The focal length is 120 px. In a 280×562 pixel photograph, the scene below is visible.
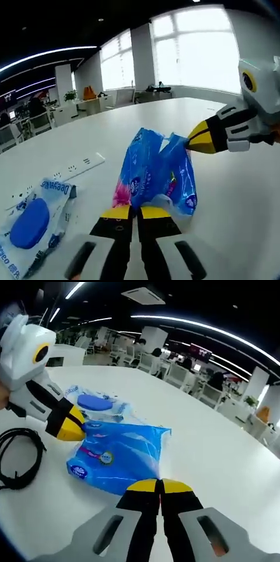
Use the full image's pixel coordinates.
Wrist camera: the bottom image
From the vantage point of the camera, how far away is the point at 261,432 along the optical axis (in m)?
1.808

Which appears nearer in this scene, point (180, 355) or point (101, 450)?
point (101, 450)

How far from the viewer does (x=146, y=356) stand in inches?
110.54

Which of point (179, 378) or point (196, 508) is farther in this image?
point (179, 378)

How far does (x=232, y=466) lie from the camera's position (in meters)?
0.274

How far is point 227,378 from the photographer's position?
4.109m

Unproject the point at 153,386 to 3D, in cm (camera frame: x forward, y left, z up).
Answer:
(70.9, -7.8, 20.9)

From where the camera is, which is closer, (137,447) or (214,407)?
(137,447)

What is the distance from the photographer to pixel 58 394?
0.159 metres

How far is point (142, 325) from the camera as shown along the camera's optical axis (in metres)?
4.247

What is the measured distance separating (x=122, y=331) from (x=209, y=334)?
3.778 meters

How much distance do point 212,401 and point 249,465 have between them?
2.230m

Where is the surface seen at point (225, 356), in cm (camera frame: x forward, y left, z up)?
(379.0, -352.7, 284.6)

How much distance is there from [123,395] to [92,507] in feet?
1.306

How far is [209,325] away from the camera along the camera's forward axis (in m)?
2.482

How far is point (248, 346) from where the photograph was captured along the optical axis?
244.7 centimetres

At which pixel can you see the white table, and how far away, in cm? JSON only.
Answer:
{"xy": [240, 474], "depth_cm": 24.7}

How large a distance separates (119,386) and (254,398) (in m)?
3.500
